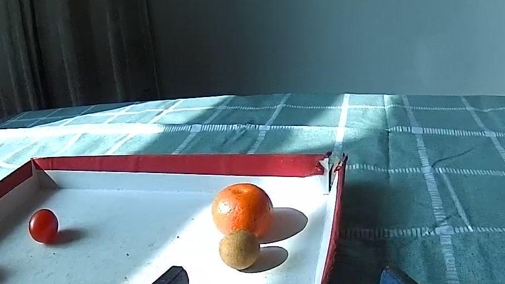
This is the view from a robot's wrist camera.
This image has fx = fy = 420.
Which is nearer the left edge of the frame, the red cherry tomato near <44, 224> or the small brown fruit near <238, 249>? The red cherry tomato
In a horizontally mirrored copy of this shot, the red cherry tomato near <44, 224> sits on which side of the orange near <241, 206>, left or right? Right
